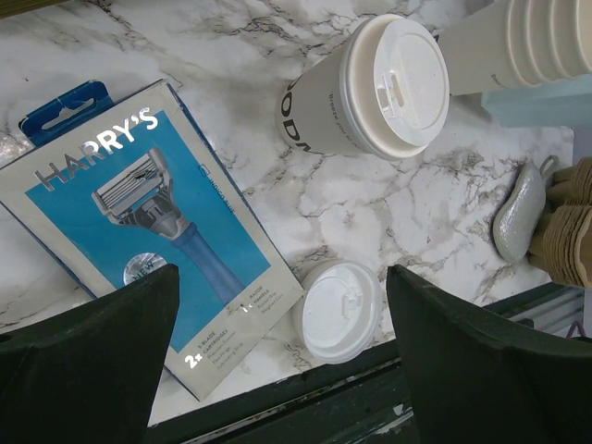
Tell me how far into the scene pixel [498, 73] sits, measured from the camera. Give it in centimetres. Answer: The depth is 32.3 centimetres.
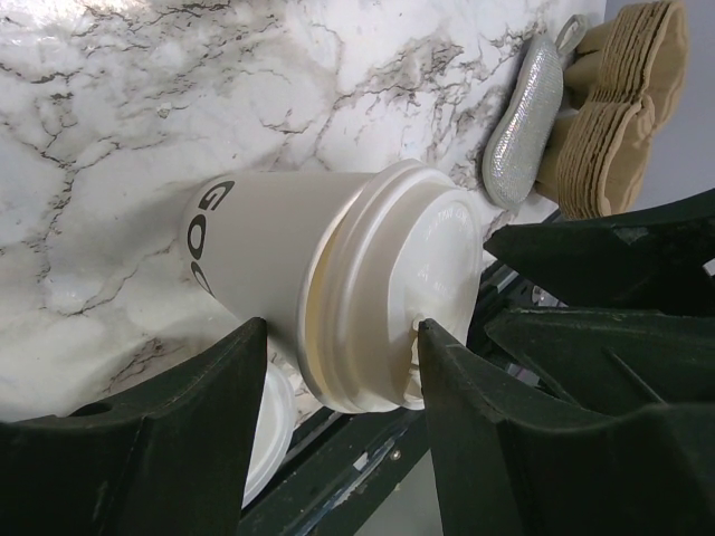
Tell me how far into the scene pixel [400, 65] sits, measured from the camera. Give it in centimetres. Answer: The depth is 28.1 centimetres.
